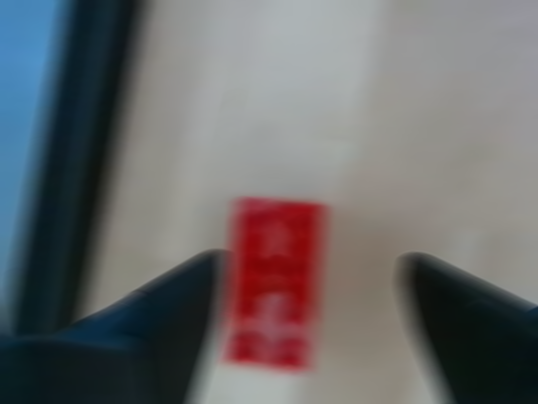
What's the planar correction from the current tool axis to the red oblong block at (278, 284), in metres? Move 0.012 m to the left and 0.017 m down.
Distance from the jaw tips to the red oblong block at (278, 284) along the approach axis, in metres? Something like 0.019 m.
